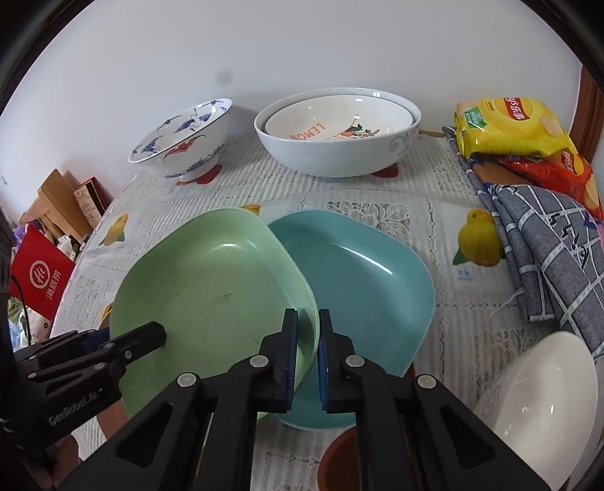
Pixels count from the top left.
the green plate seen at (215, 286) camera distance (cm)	15.8
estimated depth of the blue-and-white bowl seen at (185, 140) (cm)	22.5
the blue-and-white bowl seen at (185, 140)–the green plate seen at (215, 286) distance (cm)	19.2
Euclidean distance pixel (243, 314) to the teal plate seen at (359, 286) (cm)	8.5
